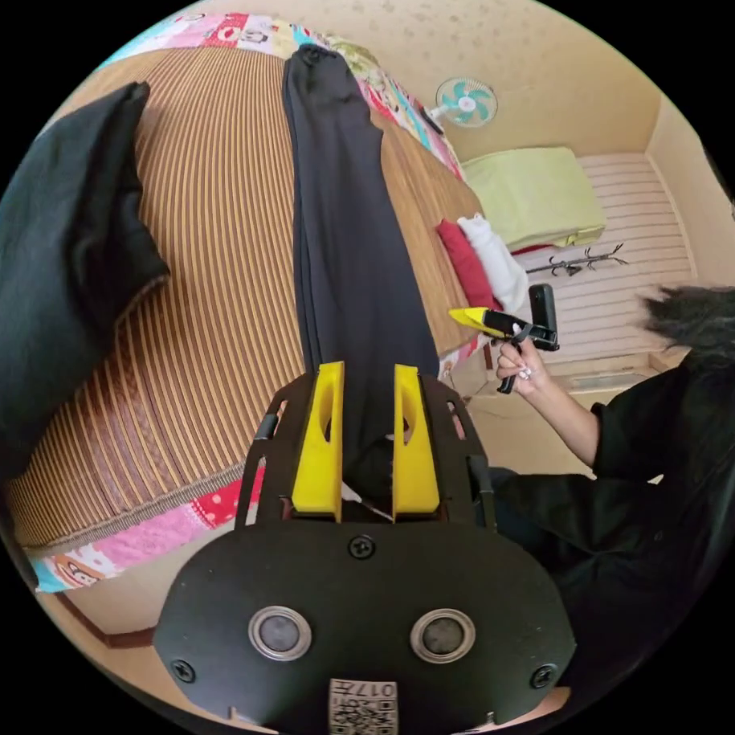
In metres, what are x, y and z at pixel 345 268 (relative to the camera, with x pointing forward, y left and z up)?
(0.272, 0.028, 0.125)

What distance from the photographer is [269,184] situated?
212mm

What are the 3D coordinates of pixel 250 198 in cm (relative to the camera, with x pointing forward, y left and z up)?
(19.9, 13.7, 19.6)

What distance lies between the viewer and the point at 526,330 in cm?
29.6

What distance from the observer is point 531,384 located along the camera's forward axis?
0.327m

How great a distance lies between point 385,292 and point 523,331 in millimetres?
219

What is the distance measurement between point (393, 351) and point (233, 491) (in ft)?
0.844

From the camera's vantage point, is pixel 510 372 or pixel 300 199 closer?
pixel 300 199

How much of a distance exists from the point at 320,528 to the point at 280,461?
3.1 centimetres

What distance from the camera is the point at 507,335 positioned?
1.026 ft

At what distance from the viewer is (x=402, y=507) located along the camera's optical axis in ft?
0.198

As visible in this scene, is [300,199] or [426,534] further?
[300,199]

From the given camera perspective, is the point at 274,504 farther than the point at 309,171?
No

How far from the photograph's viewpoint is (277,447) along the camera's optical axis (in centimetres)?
7.7

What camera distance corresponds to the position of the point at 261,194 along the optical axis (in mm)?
207

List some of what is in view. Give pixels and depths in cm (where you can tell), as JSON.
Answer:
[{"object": "long black pants", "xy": [345, 218], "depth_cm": 27.5}, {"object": "striped woven bed mat", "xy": [216, 242]}, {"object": "folded dark garment", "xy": [55, 251]}]

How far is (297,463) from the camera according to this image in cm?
7.2
